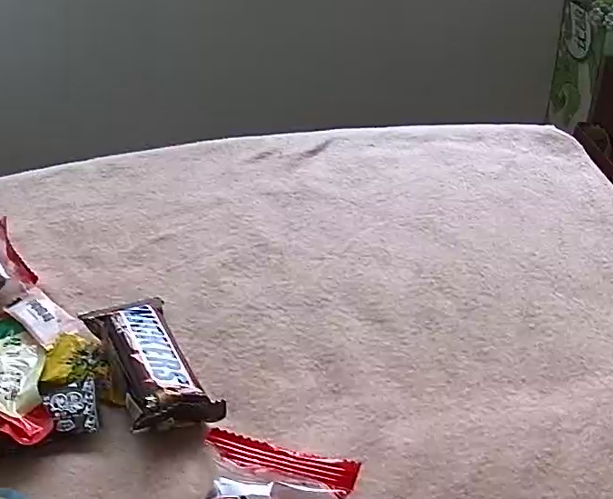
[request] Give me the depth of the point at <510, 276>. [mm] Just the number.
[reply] 278
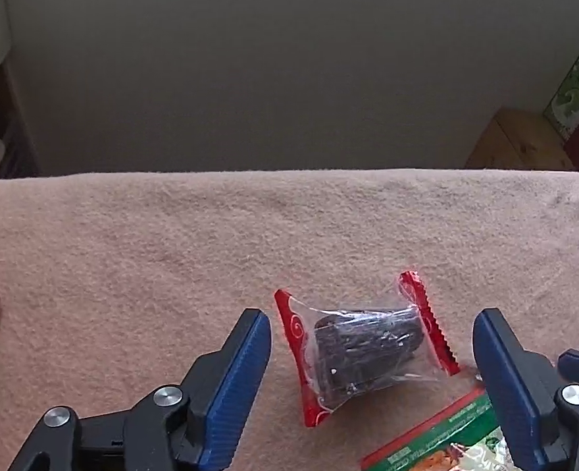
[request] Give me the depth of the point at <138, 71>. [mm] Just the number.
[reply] 608
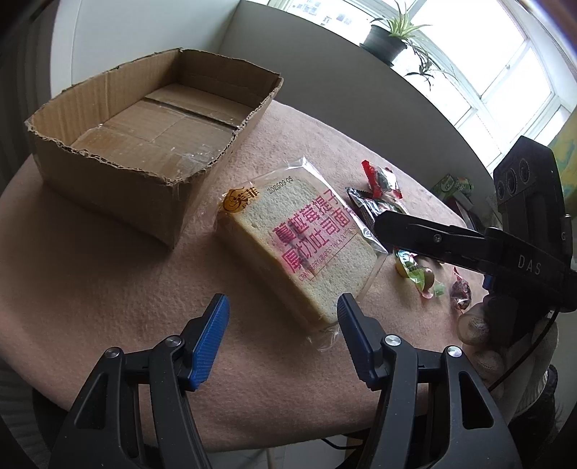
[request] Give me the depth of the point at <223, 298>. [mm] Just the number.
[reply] 108
